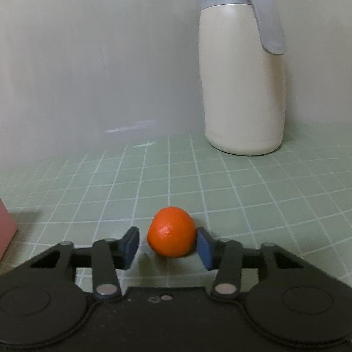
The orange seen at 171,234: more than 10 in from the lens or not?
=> no
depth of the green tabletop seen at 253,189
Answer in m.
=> approximately 0.211 m
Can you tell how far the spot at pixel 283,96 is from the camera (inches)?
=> approximately 9.3 in
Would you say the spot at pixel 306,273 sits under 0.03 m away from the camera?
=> no
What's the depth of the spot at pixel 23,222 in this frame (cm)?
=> approximately 20.4 cm
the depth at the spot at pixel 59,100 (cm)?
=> approximately 35.1 cm
